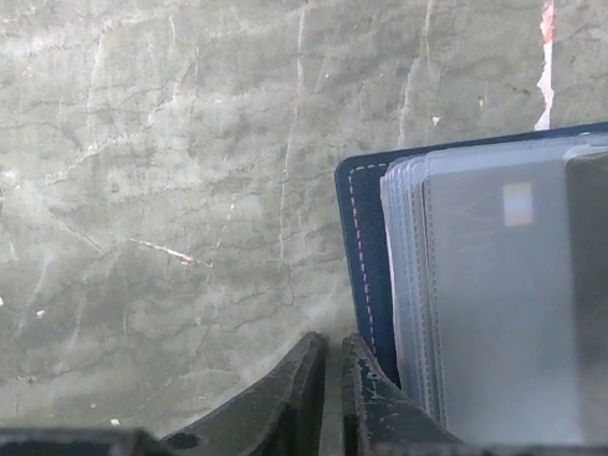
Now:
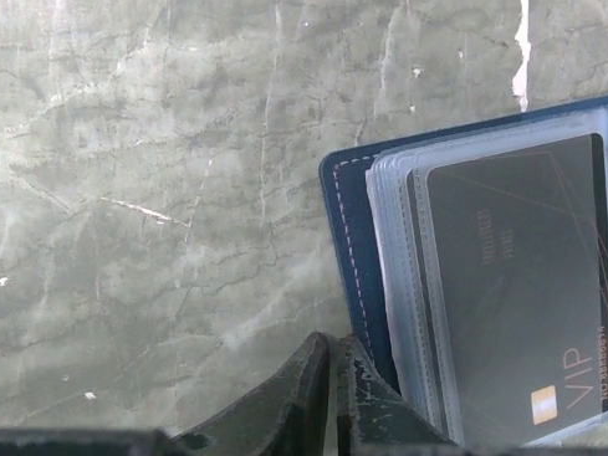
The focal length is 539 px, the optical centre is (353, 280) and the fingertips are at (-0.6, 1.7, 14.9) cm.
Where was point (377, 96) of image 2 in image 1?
[395, 143]
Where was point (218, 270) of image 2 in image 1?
[237, 309]
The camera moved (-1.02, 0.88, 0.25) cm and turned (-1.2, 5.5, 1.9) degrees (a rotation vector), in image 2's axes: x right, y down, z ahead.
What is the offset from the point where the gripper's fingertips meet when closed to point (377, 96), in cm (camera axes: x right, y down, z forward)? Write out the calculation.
Same point in image 1: (395, 143)
Lens distortion: small
With the camera's turn undone = (395, 143) rotated by (1.2, -5.5, -1.9) degrees = (339, 131)
Disparity in x = 339 - 377 = -38 px
Pixels from centre = 339 - 353 = -14 px
Depth = (focal length × move right - pixels from centre × move ahead) / disparity = (539 × (-1.02) - (-14) × 0.25) / (-38) = (-549.78 - (-3.5)) / (-38) = -546.28 / (-38) = 14.4 cm
Right of the camera = (x - centre x) × depth / focal length = (377 - 353) × 14.4 / 539 = 0.6 cm
Down from the camera = (y - centre y) × depth / focal length = (96 - 280) × 14.4 / 539 = -4.9 cm
Offset = (right, down, depth) - fingertips = (0.6, -4.9, 14.4) - (-0.6, 1.7, 14.9) = (1.2, -6.6, -0.5) cm
Would the fingertips close on that exact spot? no
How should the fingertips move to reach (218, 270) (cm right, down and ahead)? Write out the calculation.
Same point in image 1: (237, 309)
Lens distortion: small
With the camera's turn undone = (237, 309) rotated by (1.2, -5.5, -1.9) degrees = (183, 303)
Disparity in x = 183 - 218 = -35 px
Pixels from centre = 183 - 353 = -170 px
Depth = (focal length × move right - pixels from centre × move ahead) / disparity = (539 × (-1.02) - (-170) × 0.25) / (-35) = (-549.78 - (-42.5)) / (-35) = -507.28 / (-35) = 14.5 cm
Right of the camera = (x - centre x) × depth / focal length = (218 - 353) × 14.5 / 539 = -3.6 cm
Down from the camera = (y - centre y) × depth / focal length = (270 - 280) × 14.5 / 539 = -0.3 cm
Offset = (right, down, depth) - fingertips = (-3.6, -0.3, 14.5) - (-0.6, 1.7, 14.9) = (-3.0, -2.0, -0.4) cm
Would the fingertips close on that exact spot? maybe
